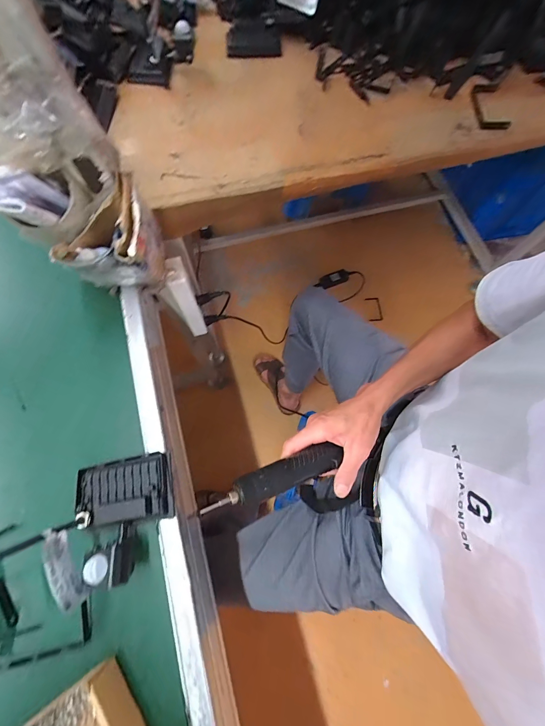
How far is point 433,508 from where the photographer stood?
1.073 feet

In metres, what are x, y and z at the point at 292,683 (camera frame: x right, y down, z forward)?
(0.061, 0.958, 0.940)

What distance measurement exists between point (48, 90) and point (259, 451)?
1.063 metres

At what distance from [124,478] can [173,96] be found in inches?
25.98

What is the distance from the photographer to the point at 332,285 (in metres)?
1.386

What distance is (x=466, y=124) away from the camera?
58.7cm

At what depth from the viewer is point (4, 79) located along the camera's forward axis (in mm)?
251

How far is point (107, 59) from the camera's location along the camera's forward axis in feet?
1.762

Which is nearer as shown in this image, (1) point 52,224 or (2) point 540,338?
(2) point 540,338

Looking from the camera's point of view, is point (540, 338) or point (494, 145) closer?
point (540, 338)

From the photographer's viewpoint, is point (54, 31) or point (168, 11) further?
point (168, 11)

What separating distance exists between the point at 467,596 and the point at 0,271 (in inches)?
38.26

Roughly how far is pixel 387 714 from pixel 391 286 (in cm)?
169.7

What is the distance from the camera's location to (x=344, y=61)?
611 mm

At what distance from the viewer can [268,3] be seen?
0.598 m

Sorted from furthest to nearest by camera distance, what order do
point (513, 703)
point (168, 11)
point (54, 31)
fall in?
point (168, 11)
point (54, 31)
point (513, 703)

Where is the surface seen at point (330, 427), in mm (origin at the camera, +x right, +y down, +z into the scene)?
(71, 79, 386)

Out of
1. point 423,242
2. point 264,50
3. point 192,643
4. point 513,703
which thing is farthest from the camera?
point 423,242

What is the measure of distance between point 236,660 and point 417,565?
0.895 meters

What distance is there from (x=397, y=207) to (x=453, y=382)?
129.8 cm

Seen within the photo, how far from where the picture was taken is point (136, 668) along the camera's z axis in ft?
1.098

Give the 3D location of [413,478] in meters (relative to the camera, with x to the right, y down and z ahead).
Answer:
(0.159, 0.130, 0.354)

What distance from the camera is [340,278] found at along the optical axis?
1.361 meters
